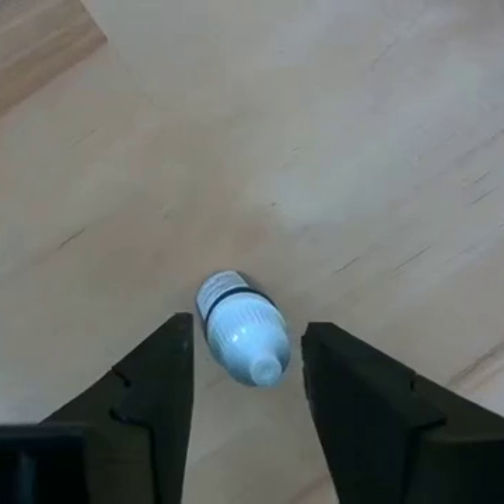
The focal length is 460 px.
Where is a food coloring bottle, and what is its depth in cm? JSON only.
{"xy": [241, 326], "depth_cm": 10.0}
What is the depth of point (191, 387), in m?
0.09
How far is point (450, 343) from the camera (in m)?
0.14
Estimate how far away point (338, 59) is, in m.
0.12
